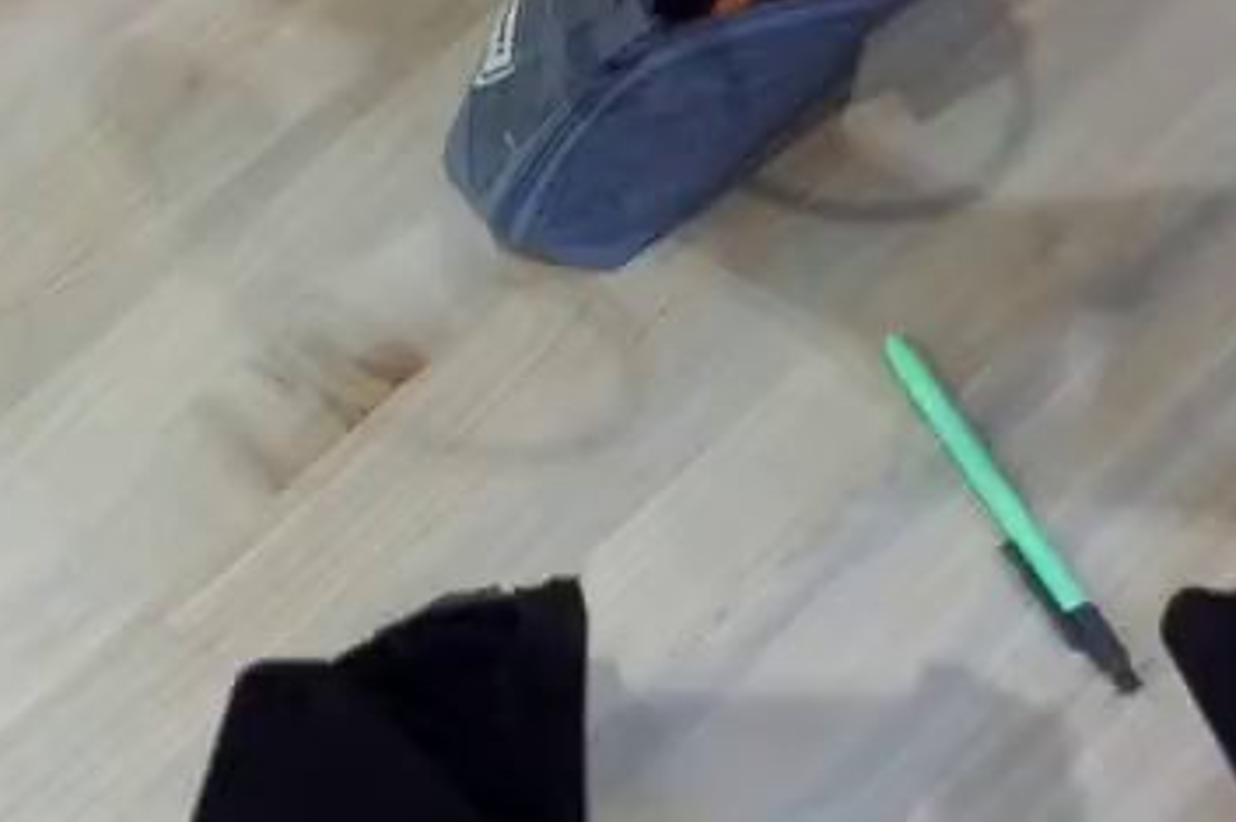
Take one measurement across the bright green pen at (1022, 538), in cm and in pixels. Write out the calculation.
Physical span ≈ 14.6 cm
Endpoints: (886, 340), (1128, 692)
Span in pixels = √((1128 − 886)² + (692 − 340)²) = 427 px
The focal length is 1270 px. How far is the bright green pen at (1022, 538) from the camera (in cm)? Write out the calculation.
Depth = focal length × physical span ÷ span in pixels = 1270 × 14.6 ÷ 427 = 43.4 cm
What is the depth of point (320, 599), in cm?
44.6
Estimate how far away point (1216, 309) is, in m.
0.459
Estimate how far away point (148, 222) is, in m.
0.476
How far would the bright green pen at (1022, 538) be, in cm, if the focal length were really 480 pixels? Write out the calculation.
Depth = focal length × physical span ÷ span in pixels = 480 × 14.6 ÷ 427 = 16.4 cm
